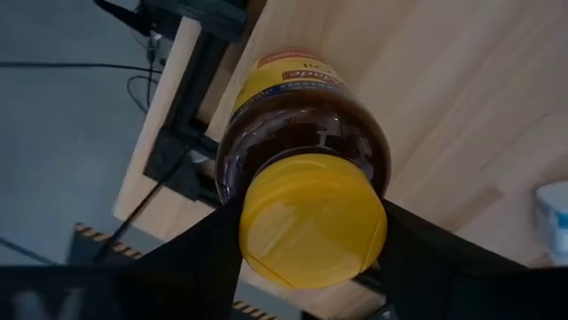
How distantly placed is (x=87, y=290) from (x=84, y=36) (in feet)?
4.455

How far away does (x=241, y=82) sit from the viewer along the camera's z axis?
0.205m

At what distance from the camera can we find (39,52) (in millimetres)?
1125

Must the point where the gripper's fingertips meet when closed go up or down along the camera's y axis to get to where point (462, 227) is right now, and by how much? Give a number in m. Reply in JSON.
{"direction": "down", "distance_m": 0.048}

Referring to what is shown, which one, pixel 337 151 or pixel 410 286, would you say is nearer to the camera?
pixel 410 286

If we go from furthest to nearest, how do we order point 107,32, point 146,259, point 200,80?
point 107,32 > point 200,80 > point 146,259

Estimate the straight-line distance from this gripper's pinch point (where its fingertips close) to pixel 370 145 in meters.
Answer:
0.035

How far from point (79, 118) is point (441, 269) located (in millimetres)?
1529

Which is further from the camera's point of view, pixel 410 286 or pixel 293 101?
pixel 293 101

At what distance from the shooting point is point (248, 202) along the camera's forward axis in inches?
3.41

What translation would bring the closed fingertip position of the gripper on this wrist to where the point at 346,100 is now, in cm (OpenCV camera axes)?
(1.4, -4.4, 0.5)

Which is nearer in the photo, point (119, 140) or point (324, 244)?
point (324, 244)

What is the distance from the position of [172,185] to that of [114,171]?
1297 millimetres

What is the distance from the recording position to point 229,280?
0.082 meters

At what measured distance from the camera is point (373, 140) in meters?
0.114

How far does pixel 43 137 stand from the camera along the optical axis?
4.373 ft

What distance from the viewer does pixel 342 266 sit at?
0.302ft

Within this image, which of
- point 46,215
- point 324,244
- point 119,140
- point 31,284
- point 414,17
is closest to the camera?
point 31,284

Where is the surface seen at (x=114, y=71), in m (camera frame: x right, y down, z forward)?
(-0.672, -0.356, 1.115)

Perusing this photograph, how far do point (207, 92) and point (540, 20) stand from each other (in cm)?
22.8

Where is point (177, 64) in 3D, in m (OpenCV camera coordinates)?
(-0.091, -0.082, 0.239)

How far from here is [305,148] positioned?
9.7 cm

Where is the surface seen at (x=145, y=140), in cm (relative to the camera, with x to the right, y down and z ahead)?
(-13.8, -2.2, 28.1)

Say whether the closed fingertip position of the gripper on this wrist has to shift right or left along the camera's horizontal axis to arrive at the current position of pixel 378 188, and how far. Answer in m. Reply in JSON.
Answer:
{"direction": "right", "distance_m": 0.028}

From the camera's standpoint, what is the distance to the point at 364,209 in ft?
0.271

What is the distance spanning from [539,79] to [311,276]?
7.66 inches

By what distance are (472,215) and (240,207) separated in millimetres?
286
